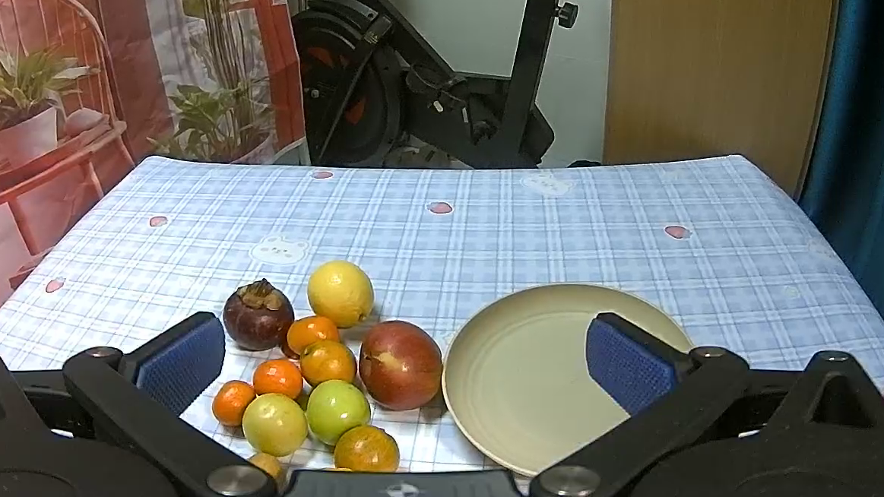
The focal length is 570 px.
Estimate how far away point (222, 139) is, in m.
1.331
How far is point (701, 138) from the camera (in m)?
0.732
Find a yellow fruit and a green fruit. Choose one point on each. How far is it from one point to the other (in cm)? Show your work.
Yellow fruit: at (340, 292), depth ≈ 47.2 cm
Green fruit: at (337, 408), depth ≈ 37.4 cm
Offset in the image plane ≈ 6.5 cm
Depth offset = 47.2 - 37.4 = 9.8 cm
Distance = √(offset in the image plane² + depth offset²) = √(6.5² + 9.8²) = 11.8 cm
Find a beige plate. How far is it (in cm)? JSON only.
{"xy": [522, 394], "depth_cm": 40.9}
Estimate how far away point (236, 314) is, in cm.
45.4
